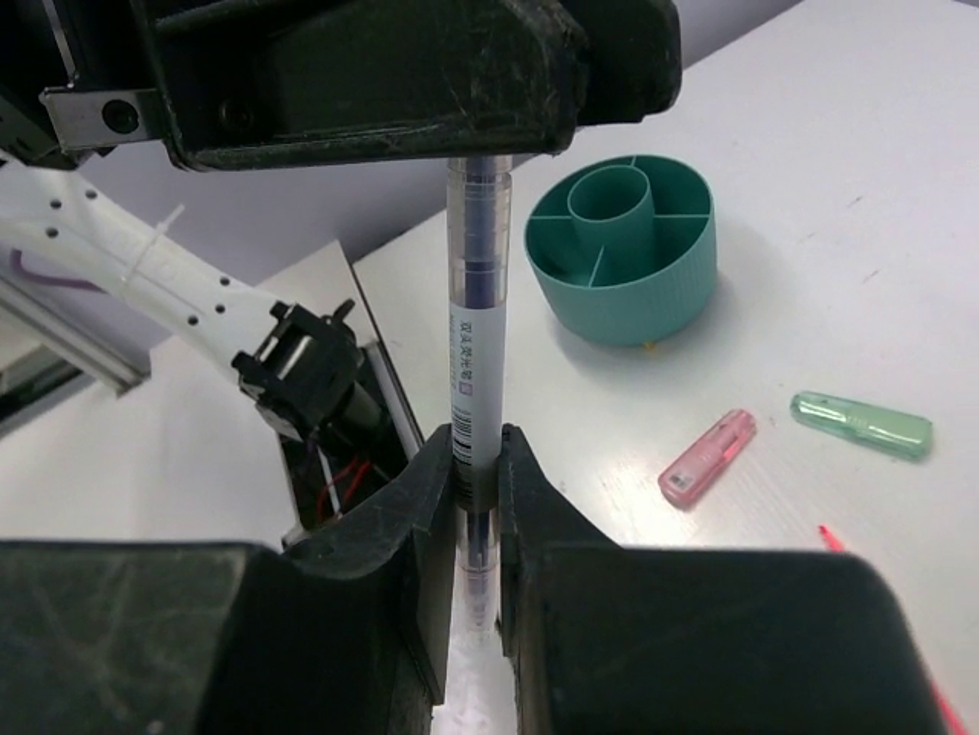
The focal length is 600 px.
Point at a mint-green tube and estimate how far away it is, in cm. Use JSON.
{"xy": [861, 423], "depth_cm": 39.8}
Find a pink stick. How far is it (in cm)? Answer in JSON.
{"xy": [705, 458], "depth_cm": 42.0}
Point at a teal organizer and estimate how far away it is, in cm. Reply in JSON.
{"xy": [620, 254], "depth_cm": 45.9}
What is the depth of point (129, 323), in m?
0.708
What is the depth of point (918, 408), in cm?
40.1
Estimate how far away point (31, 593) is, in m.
0.032
